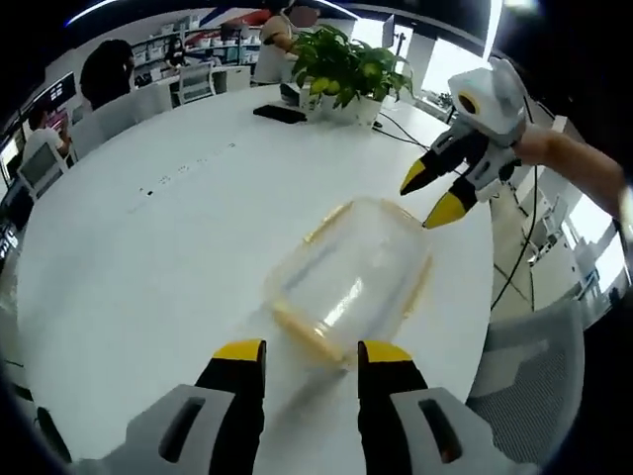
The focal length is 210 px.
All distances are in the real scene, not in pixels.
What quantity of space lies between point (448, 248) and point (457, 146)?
0.192 metres

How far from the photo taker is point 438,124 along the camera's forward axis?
1.065 m

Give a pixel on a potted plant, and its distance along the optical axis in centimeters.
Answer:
[348, 67], 41.0 centimeters

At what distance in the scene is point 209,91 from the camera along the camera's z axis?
2.010 meters

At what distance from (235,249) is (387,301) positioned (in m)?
0.194

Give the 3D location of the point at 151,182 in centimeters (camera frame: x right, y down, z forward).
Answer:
(-31.0, -11.8, 29.7)

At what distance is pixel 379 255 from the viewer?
10.85 inches

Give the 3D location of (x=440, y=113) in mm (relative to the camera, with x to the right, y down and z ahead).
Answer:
(1886, -1958, 2241)

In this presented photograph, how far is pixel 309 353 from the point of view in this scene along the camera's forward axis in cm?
18.5

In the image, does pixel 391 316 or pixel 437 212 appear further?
pixel 391 316

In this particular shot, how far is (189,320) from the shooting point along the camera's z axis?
0.181 metres

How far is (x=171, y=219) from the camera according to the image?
0.255 meters

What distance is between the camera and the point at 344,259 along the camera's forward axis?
0.262 m

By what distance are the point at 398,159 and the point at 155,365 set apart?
24.36 inches

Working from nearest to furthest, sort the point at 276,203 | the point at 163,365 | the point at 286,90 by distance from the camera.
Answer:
the point at 163,365
the point at 276,203
the point at 286,90

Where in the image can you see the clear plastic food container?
(348, 277)

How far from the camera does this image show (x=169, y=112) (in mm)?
563

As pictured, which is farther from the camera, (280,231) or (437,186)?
(437,186)

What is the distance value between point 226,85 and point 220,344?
10.383ft
